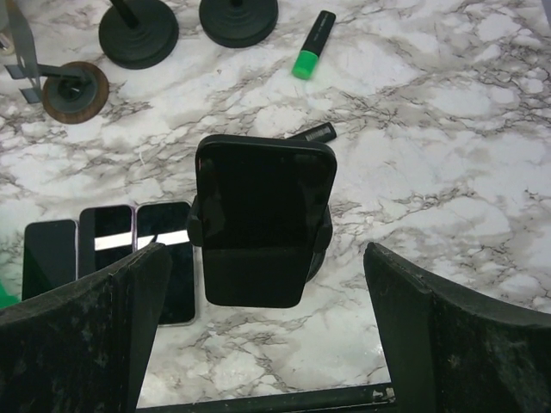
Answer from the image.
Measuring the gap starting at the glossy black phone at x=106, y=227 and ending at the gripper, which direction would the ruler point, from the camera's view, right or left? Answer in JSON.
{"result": "right"}
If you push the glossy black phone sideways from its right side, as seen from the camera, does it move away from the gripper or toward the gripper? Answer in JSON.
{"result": "away from the gripper"}
